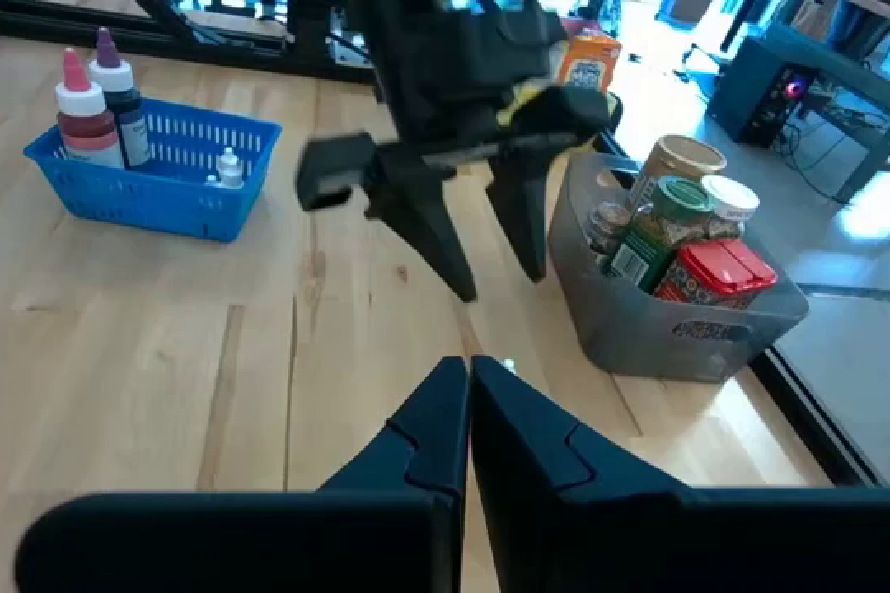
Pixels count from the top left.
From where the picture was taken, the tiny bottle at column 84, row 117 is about 35.9 centimetres away.
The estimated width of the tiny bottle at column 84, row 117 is 2.9 centimetres.
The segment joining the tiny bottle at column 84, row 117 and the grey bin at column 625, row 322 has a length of 39.1 centimetres.
